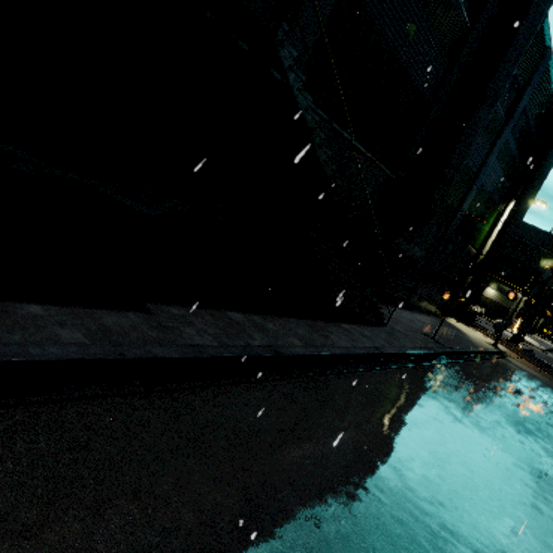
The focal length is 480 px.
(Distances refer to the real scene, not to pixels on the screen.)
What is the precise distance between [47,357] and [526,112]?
2714 cm

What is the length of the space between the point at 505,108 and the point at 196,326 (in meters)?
21.5

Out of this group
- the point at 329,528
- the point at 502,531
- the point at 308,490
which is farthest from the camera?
the point at 502,531

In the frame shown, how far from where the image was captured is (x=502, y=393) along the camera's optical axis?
55.9 ft

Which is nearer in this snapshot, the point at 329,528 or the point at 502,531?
the point at 329,528

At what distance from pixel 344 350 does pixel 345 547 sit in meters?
6.42

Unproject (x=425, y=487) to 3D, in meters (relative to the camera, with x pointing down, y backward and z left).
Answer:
(3.24, -6.98, -2.30)

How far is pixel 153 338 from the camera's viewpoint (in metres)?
7.08

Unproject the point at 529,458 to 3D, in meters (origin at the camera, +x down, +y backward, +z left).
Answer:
(4.46, -10.88, -6.22)

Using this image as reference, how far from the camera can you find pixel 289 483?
5586mm

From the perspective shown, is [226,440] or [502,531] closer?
[226,440]

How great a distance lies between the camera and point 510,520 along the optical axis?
7192 mm

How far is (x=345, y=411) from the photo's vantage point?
27.7 ft

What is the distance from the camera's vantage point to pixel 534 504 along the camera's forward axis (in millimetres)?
8271

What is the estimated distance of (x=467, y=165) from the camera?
22339 millimetres

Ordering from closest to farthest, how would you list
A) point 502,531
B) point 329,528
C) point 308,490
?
point 329,528, point 308,490, point 502,531

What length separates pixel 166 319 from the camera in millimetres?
8021

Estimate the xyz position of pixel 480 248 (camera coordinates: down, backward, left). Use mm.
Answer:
(-1797, -30538, -13777)

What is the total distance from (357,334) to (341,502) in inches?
325

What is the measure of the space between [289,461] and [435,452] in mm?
3861

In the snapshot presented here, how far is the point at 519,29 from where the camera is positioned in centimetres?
1710

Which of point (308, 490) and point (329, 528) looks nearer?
point (329, 528)

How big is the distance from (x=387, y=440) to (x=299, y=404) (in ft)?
5.66
